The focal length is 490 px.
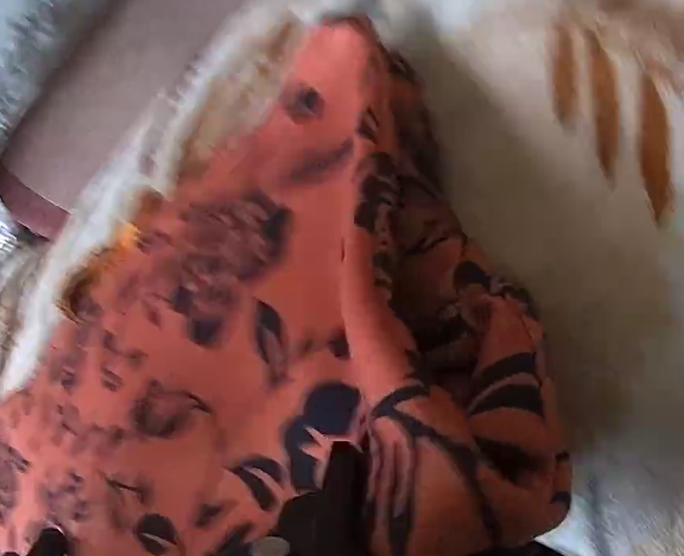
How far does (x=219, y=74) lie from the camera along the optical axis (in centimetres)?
41.2

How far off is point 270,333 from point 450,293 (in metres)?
0.06

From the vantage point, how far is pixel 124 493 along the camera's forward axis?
0.18 meters

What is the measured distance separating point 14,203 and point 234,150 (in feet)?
1.94

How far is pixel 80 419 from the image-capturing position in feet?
0.82

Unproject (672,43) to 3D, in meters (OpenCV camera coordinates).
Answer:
(0.108, -0.083, 0.123)

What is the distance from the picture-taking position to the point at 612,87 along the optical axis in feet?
0.42

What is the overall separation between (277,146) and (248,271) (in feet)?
0.22

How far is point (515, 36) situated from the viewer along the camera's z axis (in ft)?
0.51

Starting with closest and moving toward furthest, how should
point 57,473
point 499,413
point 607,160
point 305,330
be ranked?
point 499,413, point 607,160, point 305,330, point 57,473

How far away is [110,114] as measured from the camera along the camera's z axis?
565 millimetres

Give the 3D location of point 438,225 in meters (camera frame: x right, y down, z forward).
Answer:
(0.028, -0.016, 0.141)

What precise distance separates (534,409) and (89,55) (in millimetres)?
630

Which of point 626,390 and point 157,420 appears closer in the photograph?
point 626,390

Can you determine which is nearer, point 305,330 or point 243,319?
point 305,330

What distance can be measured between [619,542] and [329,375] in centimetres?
8.7

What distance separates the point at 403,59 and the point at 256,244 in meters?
0.11

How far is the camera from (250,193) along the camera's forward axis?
0.691ft

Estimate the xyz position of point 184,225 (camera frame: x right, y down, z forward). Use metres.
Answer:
(-0.085, -0.029, 0.251)

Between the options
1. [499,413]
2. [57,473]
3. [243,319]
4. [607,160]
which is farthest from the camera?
[57,473]

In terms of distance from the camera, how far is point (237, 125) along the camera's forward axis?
32.9cm

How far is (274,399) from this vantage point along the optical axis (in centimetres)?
14.4

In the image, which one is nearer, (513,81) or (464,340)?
(464,340)
